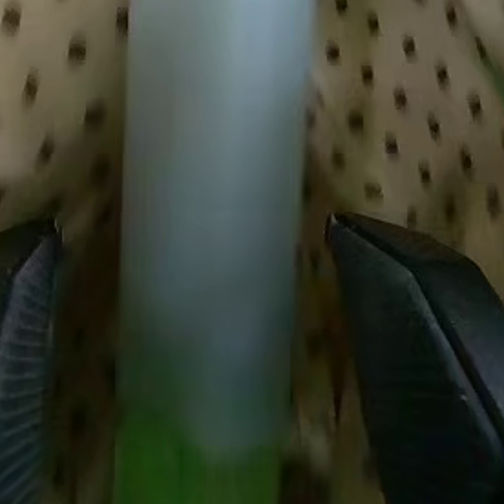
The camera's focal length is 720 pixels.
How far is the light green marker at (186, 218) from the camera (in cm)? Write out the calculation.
Physical span ≈ 2.3 cm
Endpoints: (123, 216), (298, 222)
Apparent span = √((298 - 123)² + (222 - 216)²) = 175 px
Depth = focal length · physical span / apparent span = 720 · 2.3 / 175 = 9.5 cm
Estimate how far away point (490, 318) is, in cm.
6.6
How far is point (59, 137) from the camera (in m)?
0.099
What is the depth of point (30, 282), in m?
0.078
